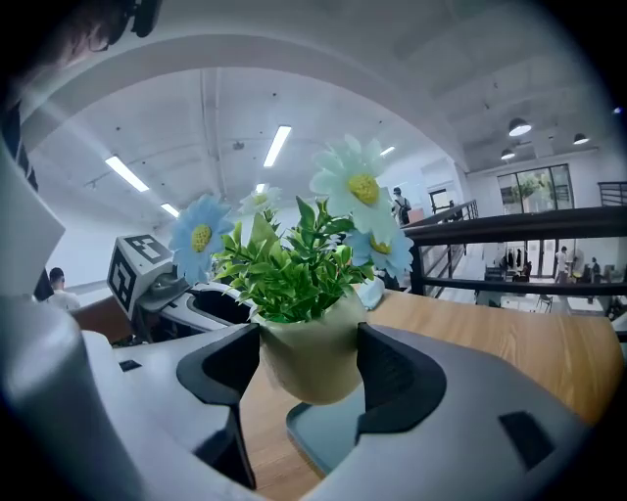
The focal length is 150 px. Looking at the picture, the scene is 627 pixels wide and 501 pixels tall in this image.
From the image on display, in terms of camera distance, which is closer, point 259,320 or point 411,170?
point 259,320

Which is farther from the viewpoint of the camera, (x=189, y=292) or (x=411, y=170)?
(x=411, y=170)

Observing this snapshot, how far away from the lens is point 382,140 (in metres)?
3.727

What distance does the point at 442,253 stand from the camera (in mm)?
1208

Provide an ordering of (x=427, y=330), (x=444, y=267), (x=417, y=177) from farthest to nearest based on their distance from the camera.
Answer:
(x=417, y=177) > (x=444, y=267) > (x=427, y=330)

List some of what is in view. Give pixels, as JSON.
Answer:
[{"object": "grey tray", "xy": [322, 441]}]

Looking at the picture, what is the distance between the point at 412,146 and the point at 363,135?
1519 millimetres

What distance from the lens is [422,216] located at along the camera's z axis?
203.3 centimetres

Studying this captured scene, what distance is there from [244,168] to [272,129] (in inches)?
63.85

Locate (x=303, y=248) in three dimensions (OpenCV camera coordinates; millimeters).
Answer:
(-4, -2, 83)

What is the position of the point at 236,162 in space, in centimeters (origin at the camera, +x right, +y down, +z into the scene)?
(-200.7, -242.1, 342.8)

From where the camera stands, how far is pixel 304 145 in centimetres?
356.6

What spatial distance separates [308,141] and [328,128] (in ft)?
2.120

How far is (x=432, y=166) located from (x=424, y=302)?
504.5cm

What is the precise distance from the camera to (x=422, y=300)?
1.552ft

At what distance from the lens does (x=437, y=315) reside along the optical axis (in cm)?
37.0

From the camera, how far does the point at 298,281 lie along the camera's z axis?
3.32 inches

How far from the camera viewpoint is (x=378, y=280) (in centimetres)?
64.1
